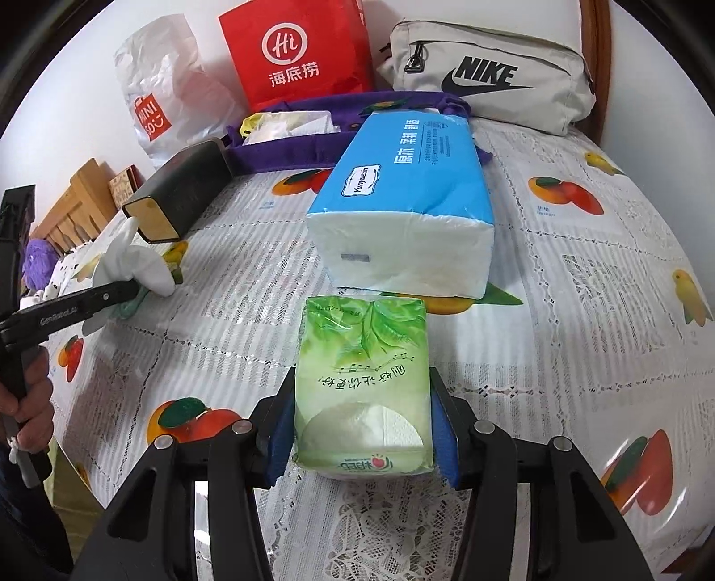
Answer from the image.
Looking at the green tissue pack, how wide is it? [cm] 5.1
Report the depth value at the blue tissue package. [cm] 11.1
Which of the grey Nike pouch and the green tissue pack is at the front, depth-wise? green tissue pack
